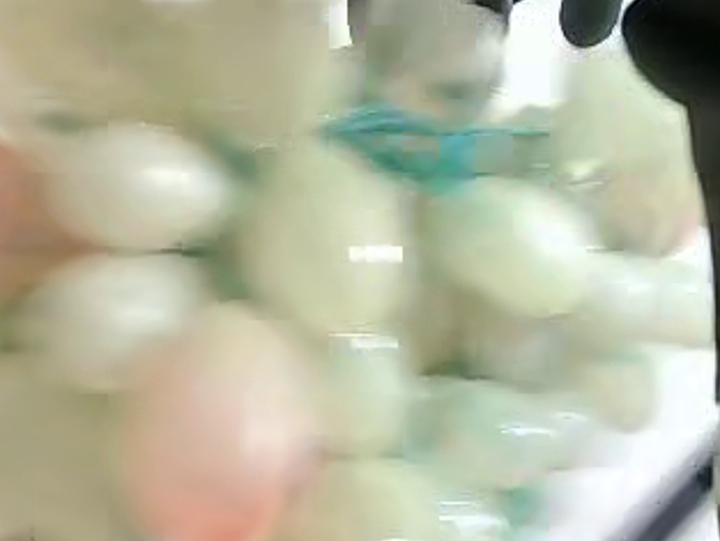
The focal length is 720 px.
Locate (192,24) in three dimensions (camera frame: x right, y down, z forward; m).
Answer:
(-0.027, -0.040, 0.117)

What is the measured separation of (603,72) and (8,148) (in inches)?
4.41

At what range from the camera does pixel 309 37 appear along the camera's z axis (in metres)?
0.117

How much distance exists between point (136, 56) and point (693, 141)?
90 mm

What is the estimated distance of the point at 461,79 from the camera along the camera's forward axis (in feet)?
0.456

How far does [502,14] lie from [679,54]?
9.8cm

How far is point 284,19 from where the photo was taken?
0.382 ft

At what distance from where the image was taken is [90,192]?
0.361 feet

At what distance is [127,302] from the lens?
0.363ft

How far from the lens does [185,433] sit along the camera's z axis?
0.333ft

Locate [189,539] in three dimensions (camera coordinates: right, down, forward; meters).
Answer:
(-0.023, 0.038, 0.104)

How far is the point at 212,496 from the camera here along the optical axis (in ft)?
0.330

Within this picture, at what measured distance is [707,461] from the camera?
17.7 cm
